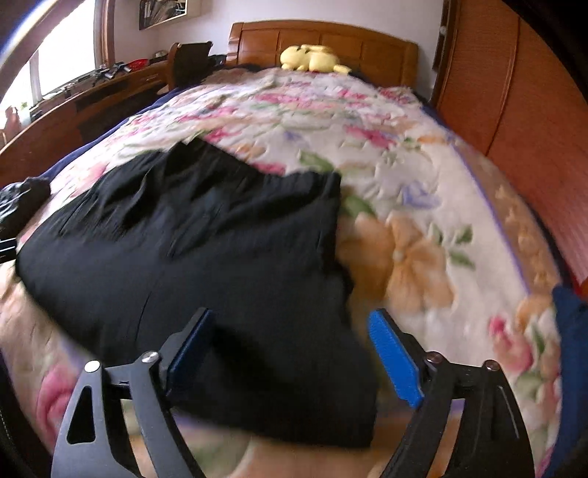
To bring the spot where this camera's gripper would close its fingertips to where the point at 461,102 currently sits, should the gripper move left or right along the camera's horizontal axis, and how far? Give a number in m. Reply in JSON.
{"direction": "right", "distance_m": 0.829}

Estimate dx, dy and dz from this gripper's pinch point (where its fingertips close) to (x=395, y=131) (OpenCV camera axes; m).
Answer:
(0.332, -0.428, 0.483)

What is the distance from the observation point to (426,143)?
20.69 inches

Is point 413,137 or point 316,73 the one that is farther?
point 316,73

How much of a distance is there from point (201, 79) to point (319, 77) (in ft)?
2.518

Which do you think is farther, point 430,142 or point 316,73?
point 316,73

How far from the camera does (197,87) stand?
99.9 centimetres

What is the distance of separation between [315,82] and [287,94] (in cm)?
33.6

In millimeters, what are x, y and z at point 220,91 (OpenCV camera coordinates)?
(-390, -854, 946)

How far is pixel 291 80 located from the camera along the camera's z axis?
42.40 inches

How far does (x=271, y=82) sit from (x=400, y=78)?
0.954 metres

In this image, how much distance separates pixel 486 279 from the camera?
0.269 meters

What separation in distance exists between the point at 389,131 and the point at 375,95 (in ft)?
1.997

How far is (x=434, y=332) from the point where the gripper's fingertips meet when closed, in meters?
0.219

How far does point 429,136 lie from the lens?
0.548 metres

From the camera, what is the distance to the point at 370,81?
47.26 inches

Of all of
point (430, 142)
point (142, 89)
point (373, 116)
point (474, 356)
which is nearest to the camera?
point (474, 356)

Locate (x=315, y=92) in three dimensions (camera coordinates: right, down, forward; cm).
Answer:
(10.9, -80.3, 94.2)

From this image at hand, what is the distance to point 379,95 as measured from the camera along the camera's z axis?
0.988 m

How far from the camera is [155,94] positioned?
3.873 ft

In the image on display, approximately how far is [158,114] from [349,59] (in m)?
1.320

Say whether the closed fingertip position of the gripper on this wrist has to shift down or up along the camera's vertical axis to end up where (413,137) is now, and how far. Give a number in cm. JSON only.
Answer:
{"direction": "up", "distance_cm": 38.7}

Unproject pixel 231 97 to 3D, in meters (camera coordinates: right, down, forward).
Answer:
(-0.284, -0.704, 0.839)

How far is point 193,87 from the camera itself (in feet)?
3.278

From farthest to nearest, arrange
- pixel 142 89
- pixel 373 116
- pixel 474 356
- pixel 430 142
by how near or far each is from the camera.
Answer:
pixel 142 89 → pixel 373 116 → pixel 430 142 → pixel 474 356

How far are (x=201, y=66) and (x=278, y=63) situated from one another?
1.865 feet
